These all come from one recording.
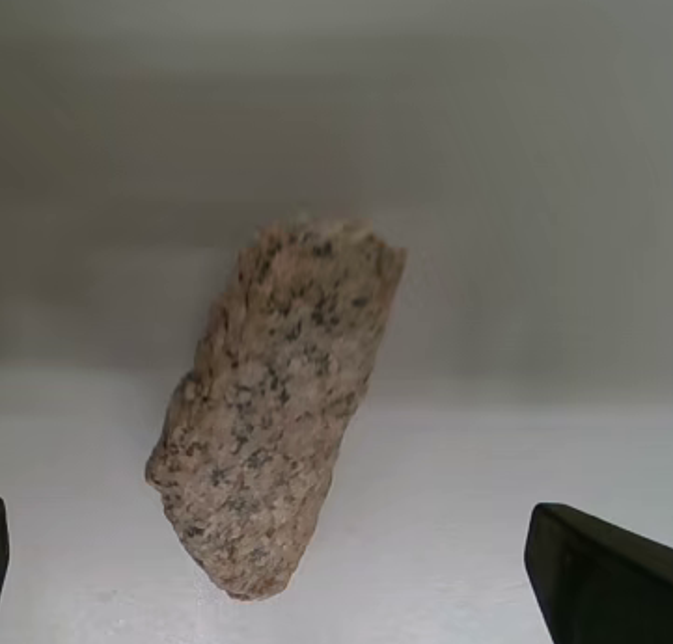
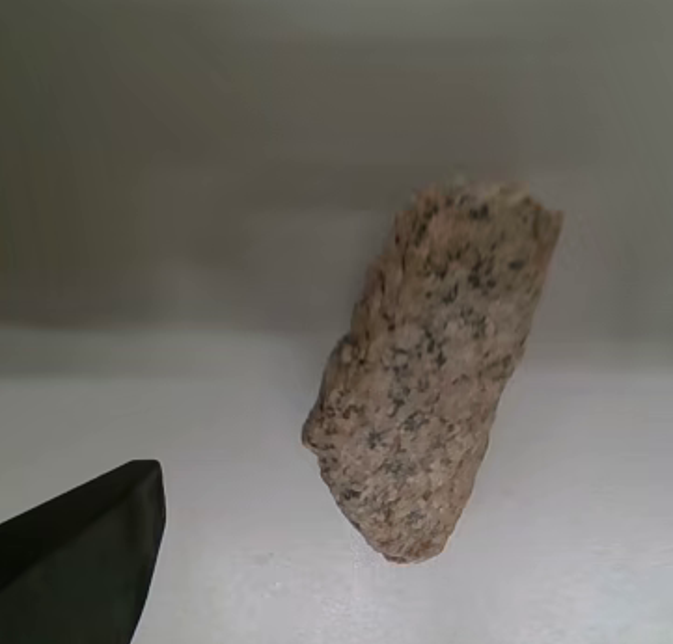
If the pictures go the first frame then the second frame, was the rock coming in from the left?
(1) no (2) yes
2
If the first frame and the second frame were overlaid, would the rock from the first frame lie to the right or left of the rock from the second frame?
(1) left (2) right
1
